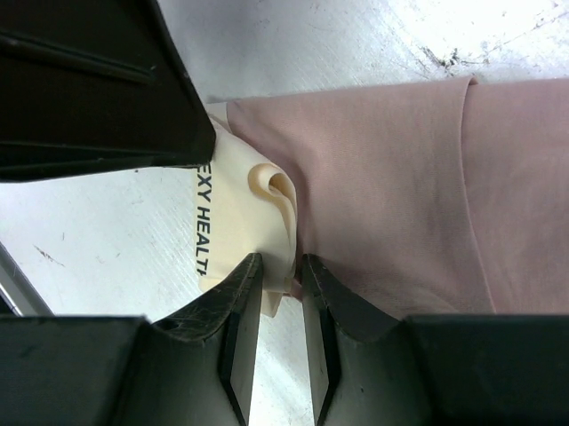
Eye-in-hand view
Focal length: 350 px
Query: In terms of depth, which comes first from the camera: point (564, 97) or point (222, 18)? Reply in plain English.
Result: Point (564, 97), by the look of it.
Query: Point (163, 292) or point (356, 90), farther from camera? Reply in plain English.
Result: It's point (163, 292).
Query: Find the distance between point (296, 155) and the camera. Measure in m. Reply in plain English.
Result: The depth is 0.139 m.
Query: Need depth of point (412, 169) from the camera. Measure in m. Reply in plain English.
Result: Looks like 0.124 m.
Query: Find the depth of point (545, 215). Measure in m. Reply in plain English.
Result: 0.111 m from the camera.
Query: How far apart are point (163, 292) and point (545, 215) in real space, point to point (m)? Reply in plain English.
Result: About 0.181 m apart.
Query: If you measured straight from point (356, 90) to point (564, 97) with a ruler, what would you get (m)? Reply in plain English.
Result: About 0.061 m.
Query: Give me the direct distance from point (296, 155) to point (222, 18). Measure in m. Reply in plain English.
Result: About 0.063 m.
